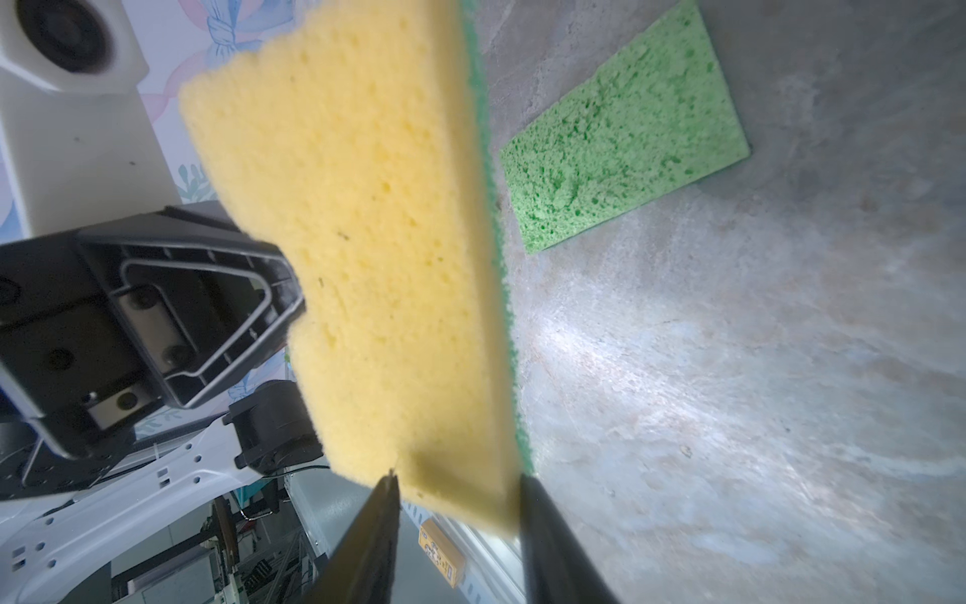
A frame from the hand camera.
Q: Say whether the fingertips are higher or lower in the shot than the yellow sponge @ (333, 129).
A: Lower.
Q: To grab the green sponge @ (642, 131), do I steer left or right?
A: Right.
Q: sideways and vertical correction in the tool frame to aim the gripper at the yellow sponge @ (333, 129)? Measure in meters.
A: Left 0.023 m; up 0.086 m.
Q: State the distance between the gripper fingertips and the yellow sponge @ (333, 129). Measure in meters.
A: About 0.090 m.
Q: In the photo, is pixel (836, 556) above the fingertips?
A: No.
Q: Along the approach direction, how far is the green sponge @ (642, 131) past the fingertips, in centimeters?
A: About 12.3 cm.
